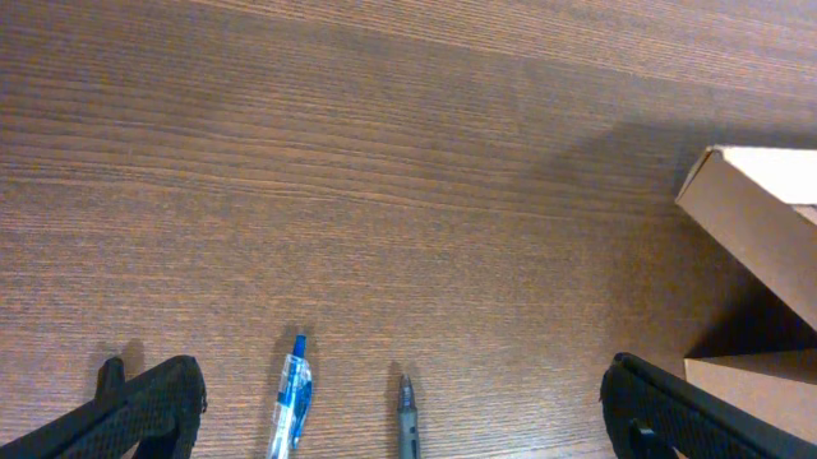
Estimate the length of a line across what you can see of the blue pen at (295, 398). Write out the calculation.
Actual size ≈ 1.7 cm
Edges: (277, 395), (311, 402)
Apparent size = √((311 - 277)² + (402 - 395)²) = 35 px
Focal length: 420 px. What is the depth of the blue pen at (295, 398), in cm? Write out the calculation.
Depth = focal length · actual size / apparent size = 420 · 1.7 / 35 = 20.4 cm
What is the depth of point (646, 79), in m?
0.285
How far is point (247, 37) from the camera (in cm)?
23.0
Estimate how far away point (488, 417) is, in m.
0.230
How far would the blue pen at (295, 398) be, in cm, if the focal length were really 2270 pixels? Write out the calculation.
Depth = focal length · actual size / apparent size = 2270 · 1.7 / 35 = 110.3 cm
